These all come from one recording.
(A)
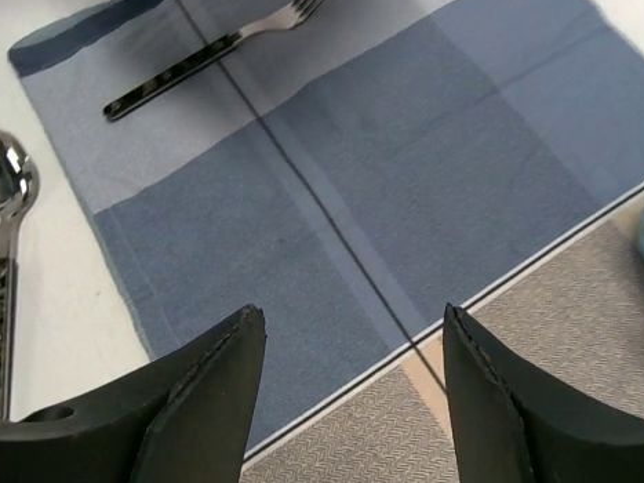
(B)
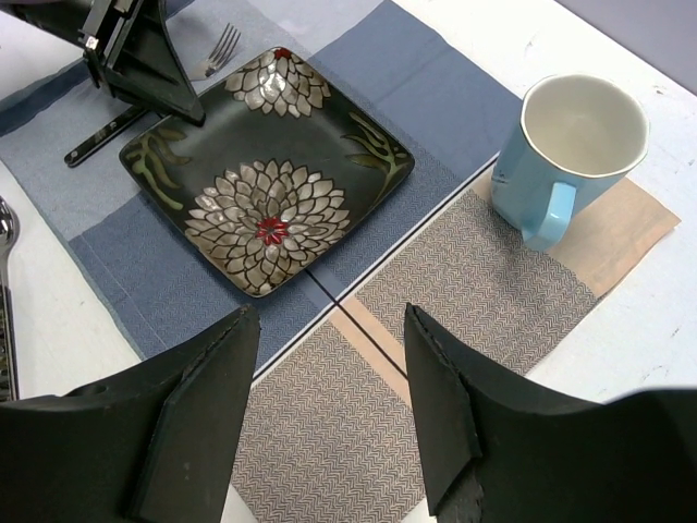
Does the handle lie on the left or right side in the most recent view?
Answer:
right
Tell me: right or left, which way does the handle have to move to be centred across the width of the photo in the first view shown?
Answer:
right
